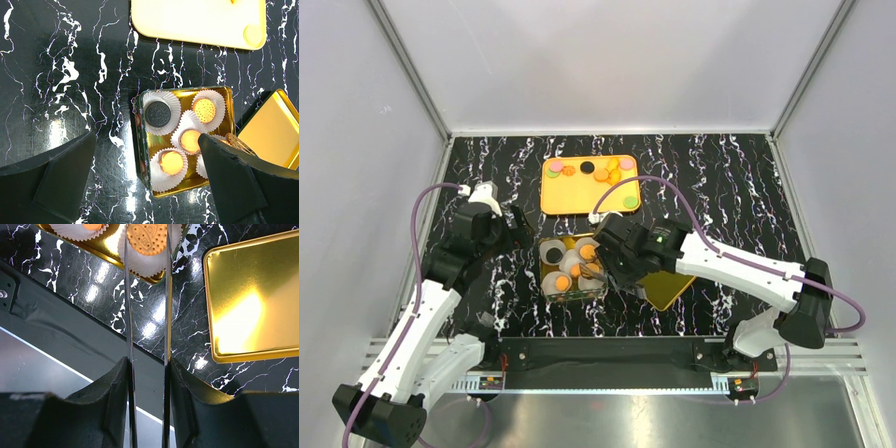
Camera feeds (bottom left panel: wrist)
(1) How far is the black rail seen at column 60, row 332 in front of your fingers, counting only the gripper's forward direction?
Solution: 5.5 in
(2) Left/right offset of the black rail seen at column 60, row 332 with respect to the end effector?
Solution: Left: 6.4 in
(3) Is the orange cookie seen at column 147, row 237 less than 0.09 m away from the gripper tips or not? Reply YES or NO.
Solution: NO
